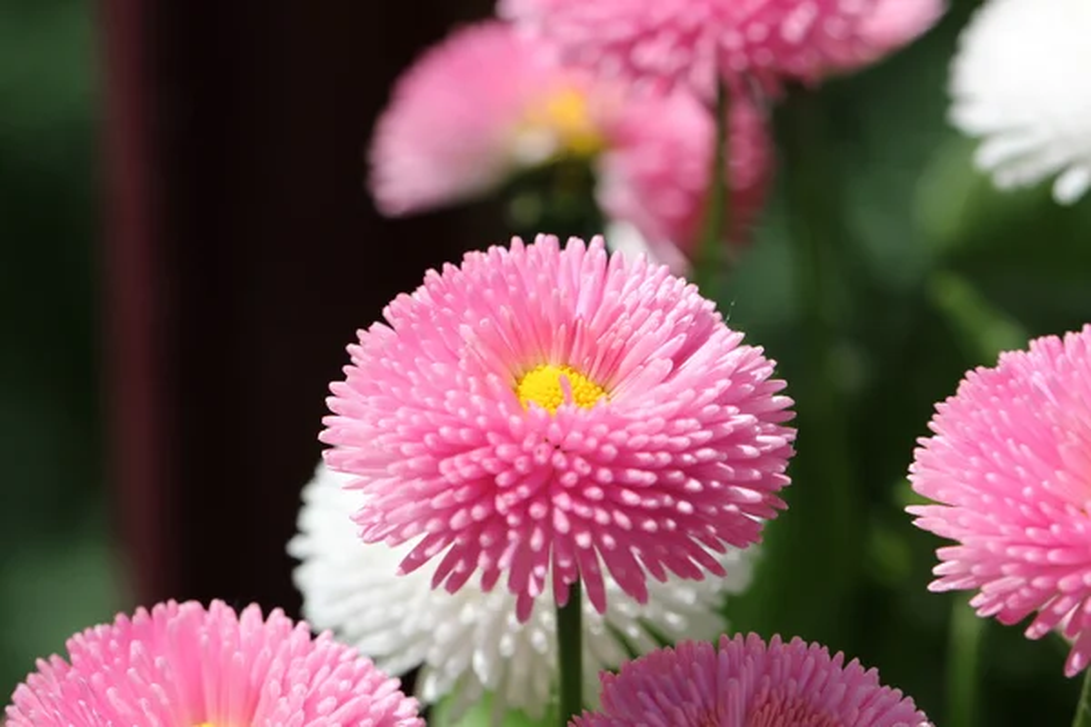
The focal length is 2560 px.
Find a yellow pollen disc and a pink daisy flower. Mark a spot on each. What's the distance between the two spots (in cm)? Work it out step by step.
Yellow pollen disc: pixel (553, 389), depth ≈ 24.8 cm
Pink daisy flower: pixel (559, 426), depth ≈ 23.9 cm
Difference across the image ≈ 0.3 cm
Depth difference = 24.8 − 23.9 = 0.9 cm
Distance = √(difference across the image² + depth difference²) = √(0.3² + 0.9²) = 0.9 cm
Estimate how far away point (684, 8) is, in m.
0.363
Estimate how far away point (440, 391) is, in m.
0.241
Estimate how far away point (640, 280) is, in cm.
24.9
